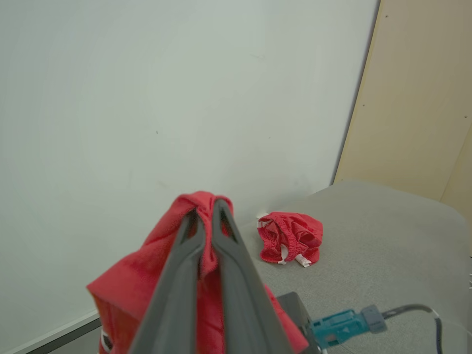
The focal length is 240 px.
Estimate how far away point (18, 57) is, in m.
0.433
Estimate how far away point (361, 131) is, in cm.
135.5
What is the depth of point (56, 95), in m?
0.495
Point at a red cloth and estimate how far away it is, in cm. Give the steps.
Position in the image: (292, 229)
Edge pixels: (260, 237), (321, 238)
Apparent size = √((321 - 260)² + (238 - 237)²) = 61 px
Real size ≈ 14.1 cm
Depth = focal length × real size / apparent size = 240 × 14.1 / 61 = 55.5 cm
